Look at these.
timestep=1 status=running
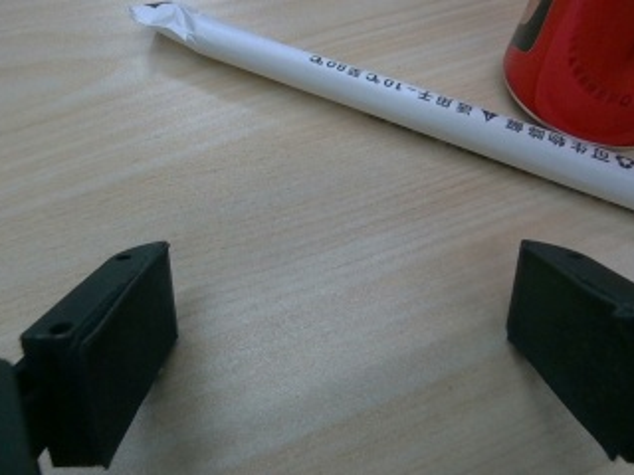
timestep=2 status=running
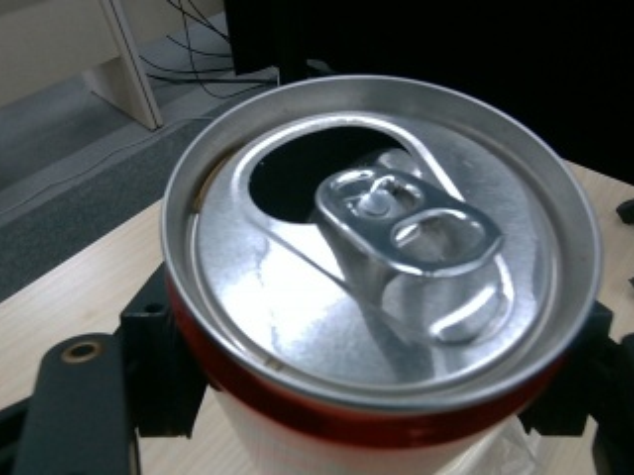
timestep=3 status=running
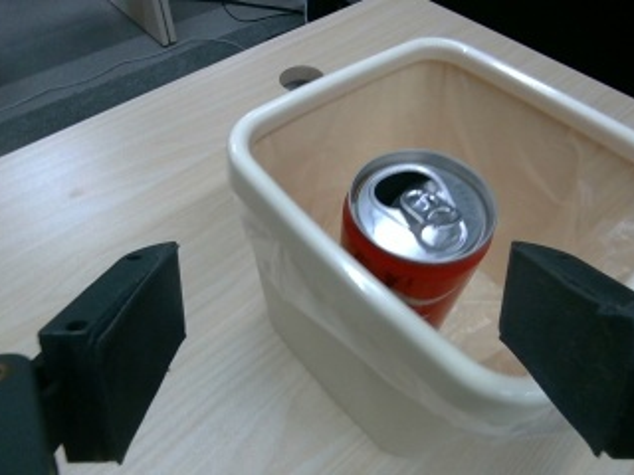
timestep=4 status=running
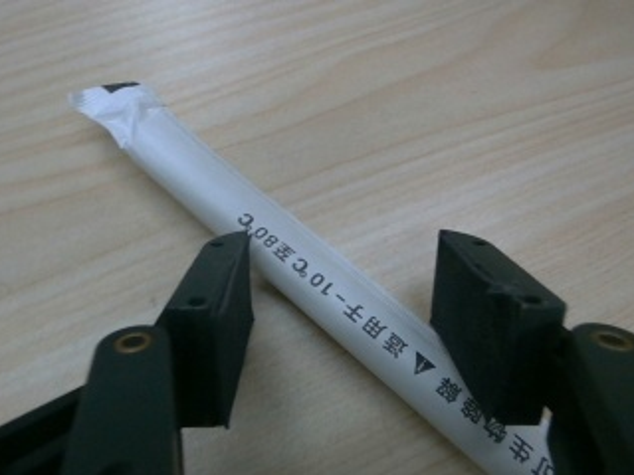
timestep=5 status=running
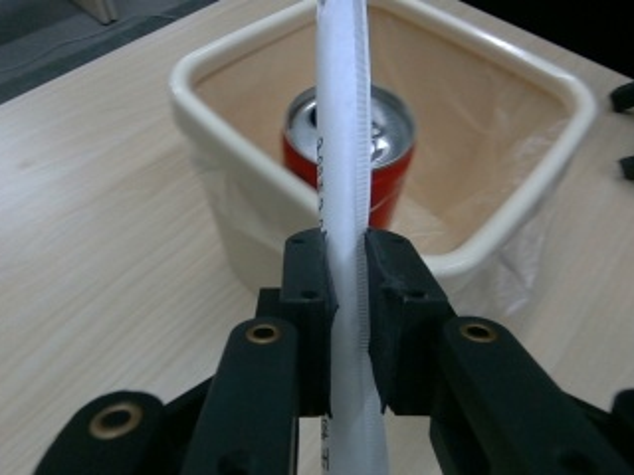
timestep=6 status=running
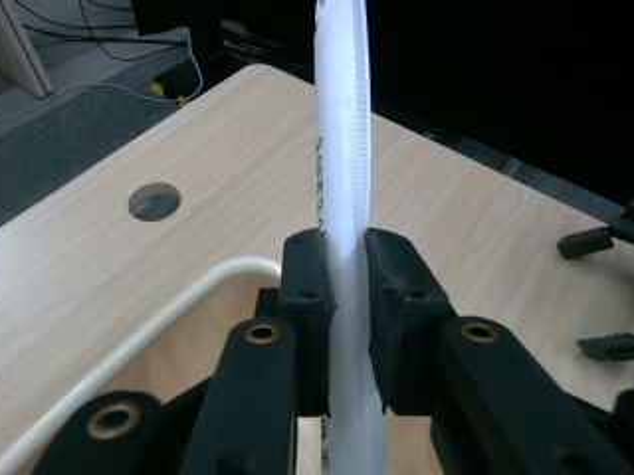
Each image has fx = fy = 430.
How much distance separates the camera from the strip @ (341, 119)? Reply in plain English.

That's 11.6cm.

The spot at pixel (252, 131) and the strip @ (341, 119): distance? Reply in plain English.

It's about 37.5cm.

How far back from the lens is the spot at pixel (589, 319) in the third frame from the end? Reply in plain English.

11.2cm, roughly.

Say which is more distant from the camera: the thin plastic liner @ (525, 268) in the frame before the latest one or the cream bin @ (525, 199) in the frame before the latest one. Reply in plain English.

The thin plastic liner is further.

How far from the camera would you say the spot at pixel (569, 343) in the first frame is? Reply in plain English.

7.4cm.

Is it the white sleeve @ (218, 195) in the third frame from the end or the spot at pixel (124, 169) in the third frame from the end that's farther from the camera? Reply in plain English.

Farther: the spot at pixel (124, 169) in the third frame from the end

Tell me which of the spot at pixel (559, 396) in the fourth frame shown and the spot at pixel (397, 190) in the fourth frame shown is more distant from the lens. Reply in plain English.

The spot at pixel (397, 190) in the fourth frame shown, it's more distant.

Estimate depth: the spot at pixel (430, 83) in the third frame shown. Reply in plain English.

The spot at pixel (430, 83) in the third frame shown sits about 25.0cm away.

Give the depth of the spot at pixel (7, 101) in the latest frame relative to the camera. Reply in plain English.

The spot at pixel (7, 101) in the latest frame sits about 147.2cm away.

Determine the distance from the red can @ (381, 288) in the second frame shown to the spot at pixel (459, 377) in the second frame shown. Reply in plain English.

Just about 1.9cm.

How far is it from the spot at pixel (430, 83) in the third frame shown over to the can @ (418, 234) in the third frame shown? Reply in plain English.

13.5cm or so.

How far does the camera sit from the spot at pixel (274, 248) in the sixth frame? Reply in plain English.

It's about 38.3cm away.

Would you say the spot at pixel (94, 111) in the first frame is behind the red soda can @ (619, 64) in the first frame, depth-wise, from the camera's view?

yes

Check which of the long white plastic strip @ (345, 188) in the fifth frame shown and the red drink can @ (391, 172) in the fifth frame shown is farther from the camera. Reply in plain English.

I think the red drink can.

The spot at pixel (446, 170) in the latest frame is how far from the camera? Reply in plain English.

45.1cm, roughly.

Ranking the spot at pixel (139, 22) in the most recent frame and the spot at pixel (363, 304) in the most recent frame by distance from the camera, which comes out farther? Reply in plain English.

The spot at pixel (139, 22) in the most recent frame is the farther one.

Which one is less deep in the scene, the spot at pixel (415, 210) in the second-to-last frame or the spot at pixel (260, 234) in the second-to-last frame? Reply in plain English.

The spot at pixel (260, 234) in the second-to-last frame.

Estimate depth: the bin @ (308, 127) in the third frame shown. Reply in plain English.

About 21.1cm.

